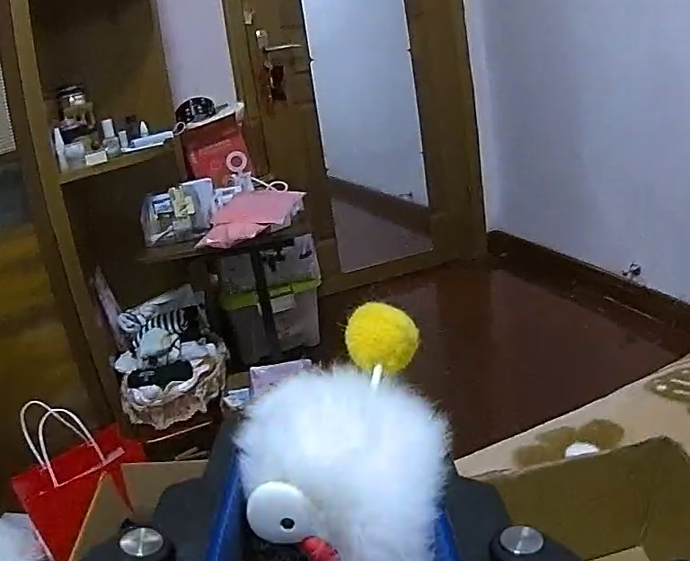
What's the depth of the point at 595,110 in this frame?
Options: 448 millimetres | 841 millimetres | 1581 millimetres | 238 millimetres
1581 millimetres

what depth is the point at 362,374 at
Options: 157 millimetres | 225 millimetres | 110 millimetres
110 millimetres

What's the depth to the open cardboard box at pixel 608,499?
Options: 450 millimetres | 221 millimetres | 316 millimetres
316 millimetres

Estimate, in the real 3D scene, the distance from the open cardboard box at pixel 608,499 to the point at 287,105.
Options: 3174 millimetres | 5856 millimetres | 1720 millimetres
1720 millimetres

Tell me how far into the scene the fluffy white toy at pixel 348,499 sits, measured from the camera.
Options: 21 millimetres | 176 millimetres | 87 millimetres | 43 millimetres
87 millimetres

